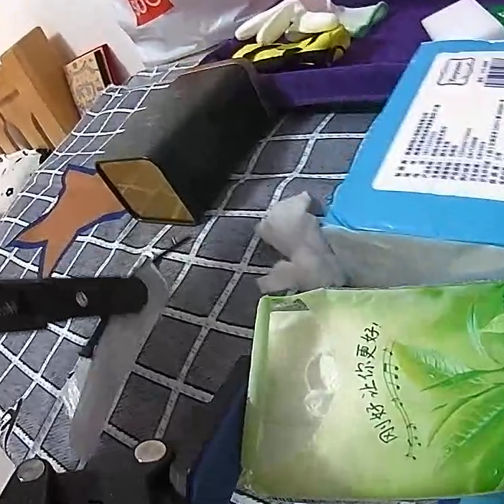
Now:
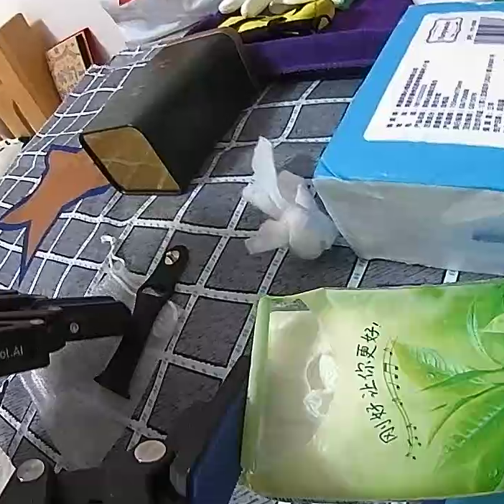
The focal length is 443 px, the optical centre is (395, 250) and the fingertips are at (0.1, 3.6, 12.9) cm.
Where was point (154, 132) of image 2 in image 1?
[169, 164]
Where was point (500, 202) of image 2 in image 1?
[503, 257]
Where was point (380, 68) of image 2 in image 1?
[390, 111]
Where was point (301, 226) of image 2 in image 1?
[312, 268]
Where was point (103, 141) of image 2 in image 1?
[119, 169]
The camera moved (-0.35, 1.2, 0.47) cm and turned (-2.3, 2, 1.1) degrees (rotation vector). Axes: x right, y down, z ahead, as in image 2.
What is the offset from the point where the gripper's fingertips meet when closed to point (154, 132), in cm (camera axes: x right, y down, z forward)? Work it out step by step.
Match in image 1: (169, 164)
Lens distortion: too large to triangulate
Estimated depth ≈ 23.4 cm
Right of the camera ≈ -14.7 cm
Down from the camera ≈ -7.2 cm
From the fingertips = (right, down, depth) − fingertips = (-14.7, -7.2, 23.4) − (0.1, 3.6, 12.9) = (-14.8, -10.8, 10.5) cm
Would closing now pinch that exact spot? no
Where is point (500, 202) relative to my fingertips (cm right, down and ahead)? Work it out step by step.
Match in image 1: (503, 257)
Lens distortion: small
Without the rotation = (503, 257) rotated by (2.3, -2, -1.1) degrees = (487, 237)
Parallax in y = 237 − 202 = 35 px
Pixels from centre = 237 − 250 = -13 px
Depth = (focal length × move down − pixels from centre × move ahead) / parallax = (443 × 1.2 − (-13) × 0.47) / 35 = (531.6 − (-6.11)) / 35 = 537.71 / 35 = 15.4 cm
Right of the camera = (x − centre x) × depth / focal length = (500 − 395) × 15.4 / 443 = 3.7 cm
Down from the camera = (y − centre y) × depth / focal length = (202 − 250) × 15.4 / 443 = -1.7 cm
From the fingertips = (right, down, depth) − fingertips = (3.7, -1.7, 15.4) − (0.1, 3.6, 12.9) = (3.6, -5.3, 2.5) cm
Would closing now pinch that exact spot? no
